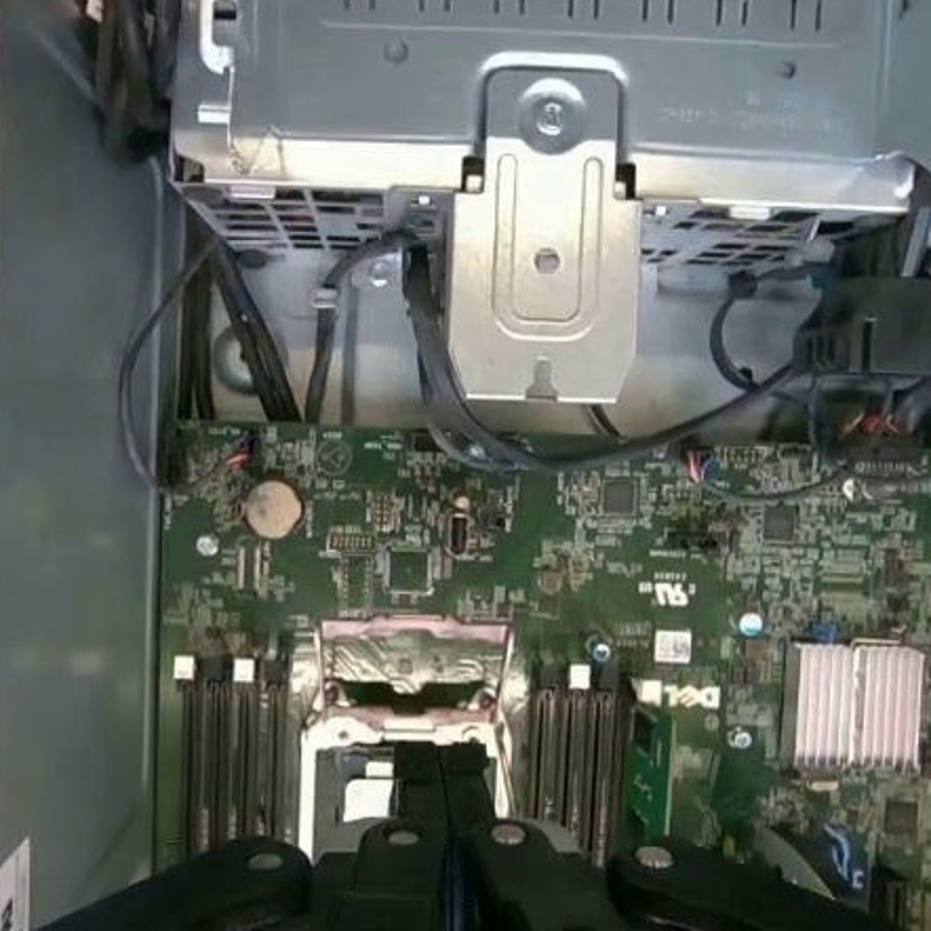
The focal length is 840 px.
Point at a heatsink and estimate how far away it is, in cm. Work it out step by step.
Pixel: (854, 696)
Opposite edges: (786, 706), (921, 706)
Size in the image = 921 − 786 = 135 px
Physical size ≈ 4.9 cm
Distance = focal length × physical size ÷ size in the image = 840 × 4.9 ÷ 135 = 30.5 cm
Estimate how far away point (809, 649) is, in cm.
29.0
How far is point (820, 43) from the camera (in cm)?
21.2
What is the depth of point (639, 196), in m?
0.22
